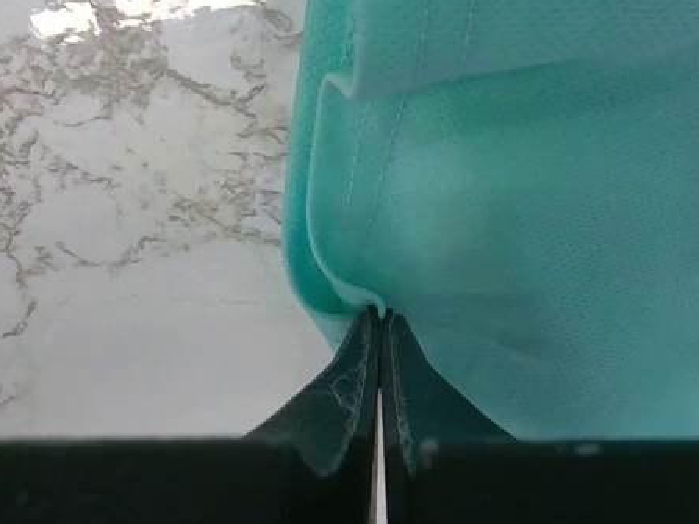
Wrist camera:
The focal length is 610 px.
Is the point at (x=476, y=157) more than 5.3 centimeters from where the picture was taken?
Yes

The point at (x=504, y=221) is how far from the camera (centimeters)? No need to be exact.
Roughly 13 centimeters.

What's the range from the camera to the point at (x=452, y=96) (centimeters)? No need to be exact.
I'd estimate 12 centimeters.

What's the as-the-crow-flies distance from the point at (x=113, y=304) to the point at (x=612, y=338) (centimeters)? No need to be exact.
About 13 centimeters, straight-line.

